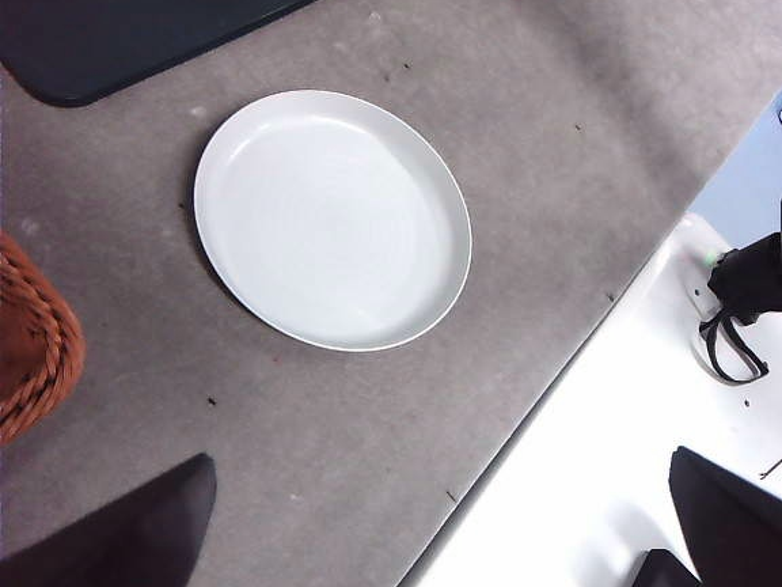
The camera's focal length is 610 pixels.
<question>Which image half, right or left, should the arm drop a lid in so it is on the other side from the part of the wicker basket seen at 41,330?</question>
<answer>Right.</answer>
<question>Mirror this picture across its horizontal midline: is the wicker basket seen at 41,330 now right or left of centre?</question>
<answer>Left.</answer>
